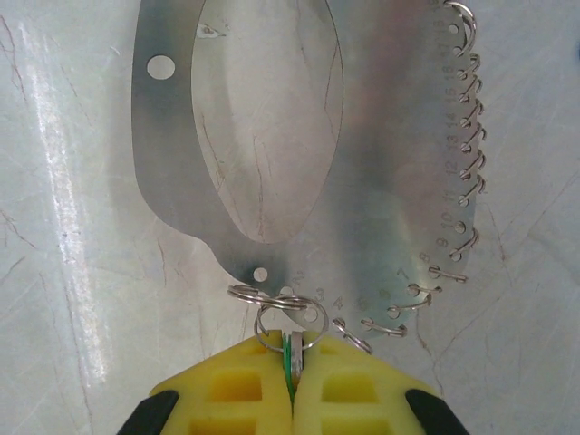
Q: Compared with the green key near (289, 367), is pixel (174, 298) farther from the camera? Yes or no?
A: yes
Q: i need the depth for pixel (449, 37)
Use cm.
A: 14.3
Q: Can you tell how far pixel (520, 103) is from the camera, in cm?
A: 15.8
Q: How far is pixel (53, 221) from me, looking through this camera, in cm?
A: 13.4
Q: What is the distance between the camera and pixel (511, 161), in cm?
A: 15.9
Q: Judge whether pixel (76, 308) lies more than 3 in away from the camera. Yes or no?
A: yes
